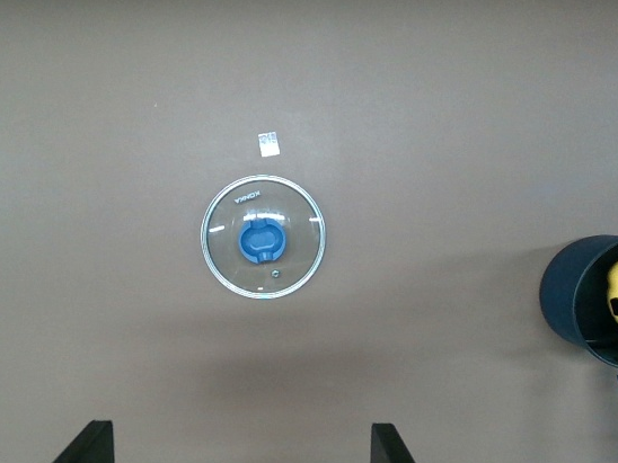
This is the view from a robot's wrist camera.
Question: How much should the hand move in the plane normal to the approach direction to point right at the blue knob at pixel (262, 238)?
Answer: left: 0.003 m / up: 0.063 m

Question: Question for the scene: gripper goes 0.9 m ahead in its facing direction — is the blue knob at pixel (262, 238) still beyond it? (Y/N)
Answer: N

